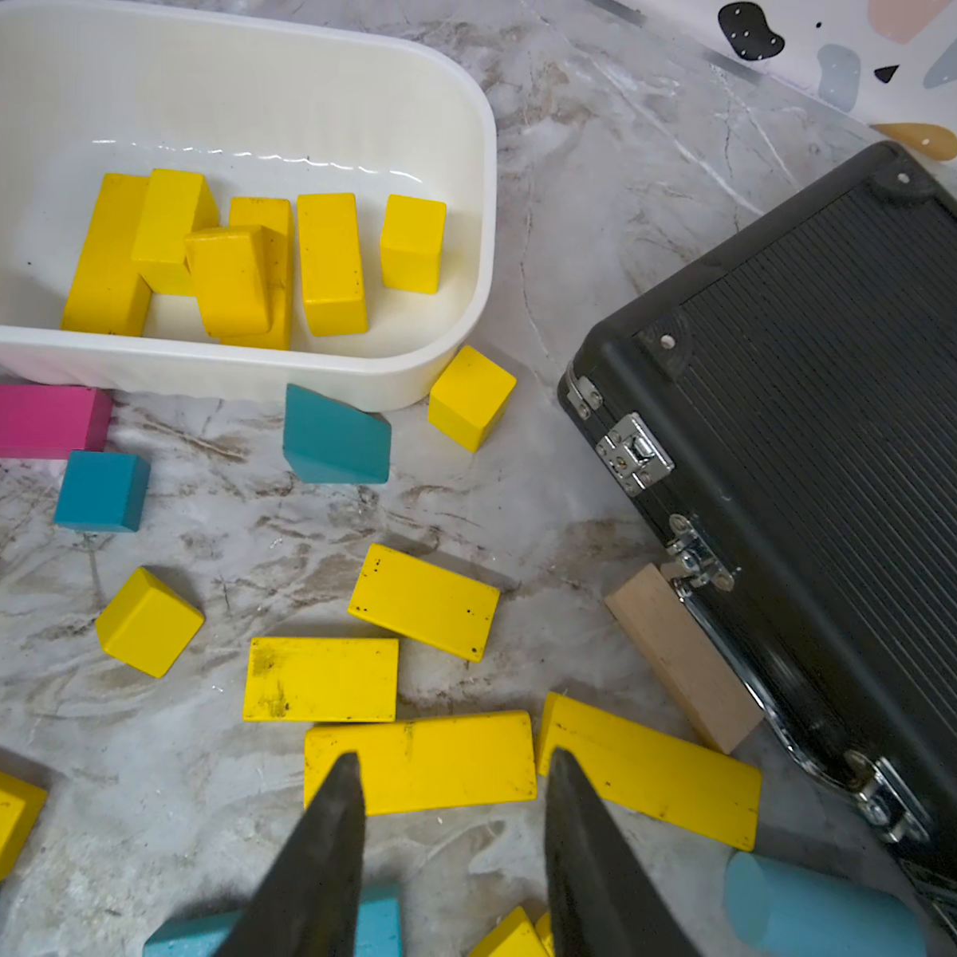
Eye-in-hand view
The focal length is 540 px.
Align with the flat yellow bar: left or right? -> left
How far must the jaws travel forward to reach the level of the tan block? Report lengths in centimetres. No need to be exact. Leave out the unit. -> 11
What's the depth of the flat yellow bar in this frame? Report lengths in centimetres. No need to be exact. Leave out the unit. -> 21
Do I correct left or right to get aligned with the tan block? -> right
